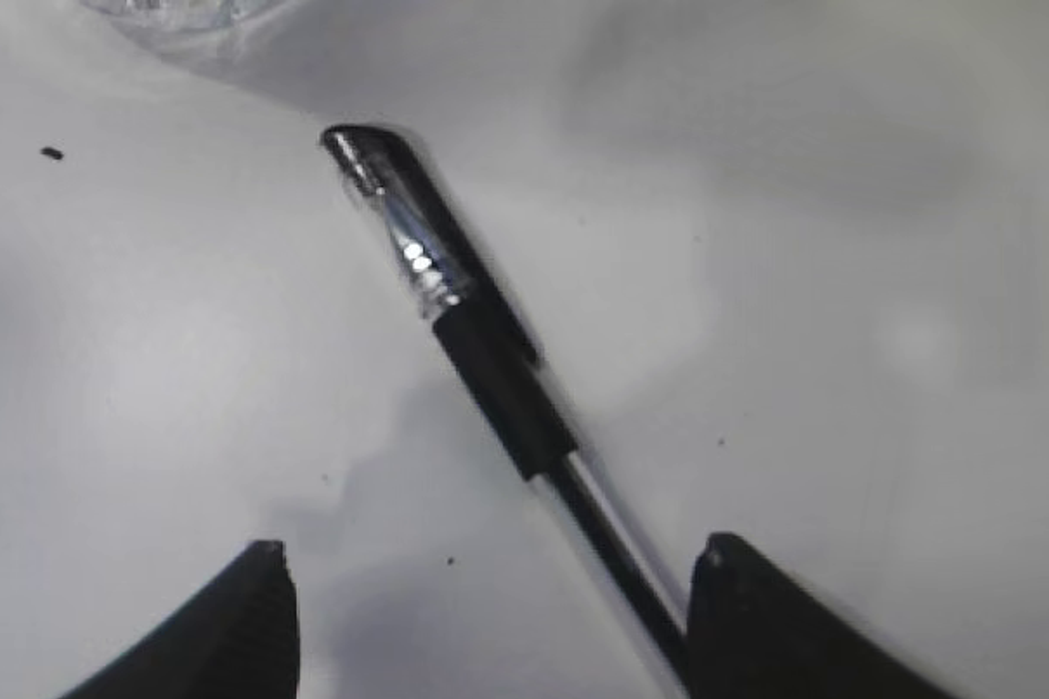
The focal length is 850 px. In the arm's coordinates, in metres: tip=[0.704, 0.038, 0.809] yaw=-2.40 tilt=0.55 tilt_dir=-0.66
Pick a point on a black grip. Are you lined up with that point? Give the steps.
Black grip: pixel (503, 385)
Where the gripper would land: (498, 551)
Error right in the image: about 0.001 m
Error up in the image: about 0.026 m
Image right, in the arm's axes = (cos(yaw), sin(yaw)) = (cos(-2.40), sin(-2.40)) = (-0.737, -0.675)
Image up, in the arm's axes = (-sin(yaw), cos(yaw)) = (0.675, -0.737)
Move = error right * image right + error up * image up = 0.001 * (-0.737, -0.675) + 0.026 * (0.675, -0.737) = (0.017, -0.020) m
Goal = tip + move = (0.704, 0.038) + (0.017, -0.020) = (0.721, 0.018) m
Distance to move = sqrt(0.017^2 + (-0.020)^2) = 0.026 m
Lined up (within 0.02 m)? 0.026 >= 0.02, so no
